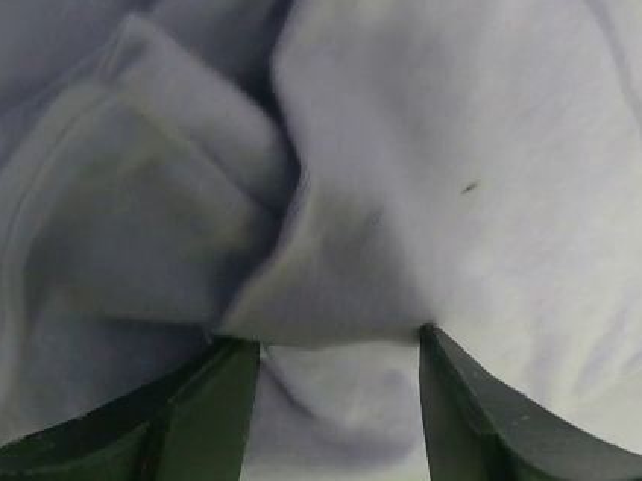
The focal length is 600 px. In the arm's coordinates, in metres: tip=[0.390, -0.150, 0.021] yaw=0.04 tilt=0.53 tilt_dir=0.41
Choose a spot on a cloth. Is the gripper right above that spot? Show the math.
Cloth: at (536, 126)
Where the gripper would land: (330, 331)
Offset right in the picture ≈ 0.062 m
Offset up in the picture ≈ 0.041 m
Picture right, in the arm's axes = (cos(yaw), sin(yaw)) = (cos(0.04), sin(0.04)) = (0.999, 0.040)
Picture up, in the arm's axes = (-sin(yaw), cos(yaw)) = (-0.040, 0.999)
Move = offset right · picture right + offset up · picture up = 0.062 · (0.999, 0.040) + 0.041 · (-0.040, 0.999) = (0.060, 0.043) m
New position = tip + move = (0.390, -0.150) + (0.060, 0.043) = (0.450, -0.107) m
Length of the move = √(0.060² + 0.043²) = 0.074 m
Lined up (within 0.02 m)? 0.074 ≥ 0.02, so no
